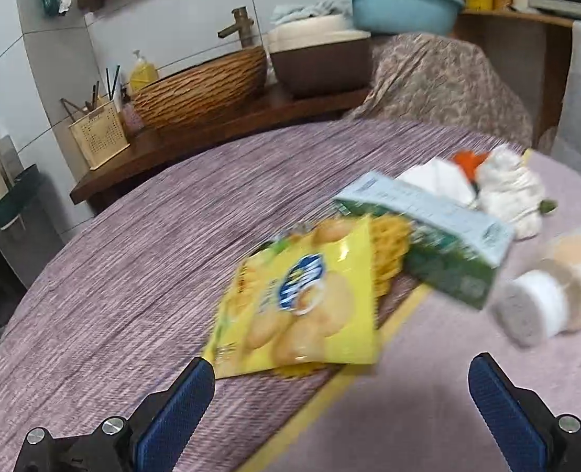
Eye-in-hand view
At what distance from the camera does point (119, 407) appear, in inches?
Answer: roughly 7.1 inches
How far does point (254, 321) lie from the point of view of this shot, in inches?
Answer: roughly 7.1 inches
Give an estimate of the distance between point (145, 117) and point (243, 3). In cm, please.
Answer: roughly 53.3 centimetres
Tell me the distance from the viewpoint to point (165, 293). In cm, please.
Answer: roughly 26.3 centimetres
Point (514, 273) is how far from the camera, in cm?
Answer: roughly 18.8 centimetres
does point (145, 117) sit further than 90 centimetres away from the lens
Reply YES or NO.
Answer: NO
